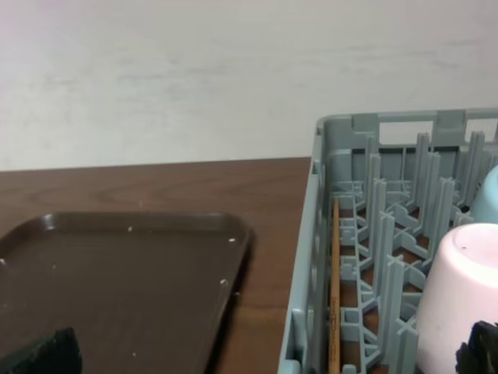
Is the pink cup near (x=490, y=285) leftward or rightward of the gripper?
Right, judging by the image.
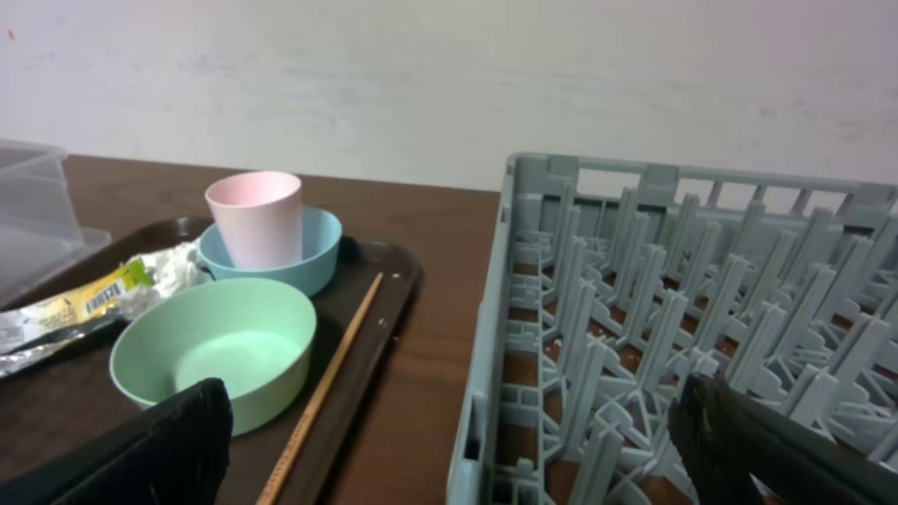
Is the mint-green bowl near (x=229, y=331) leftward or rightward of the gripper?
Left, judging by the image.
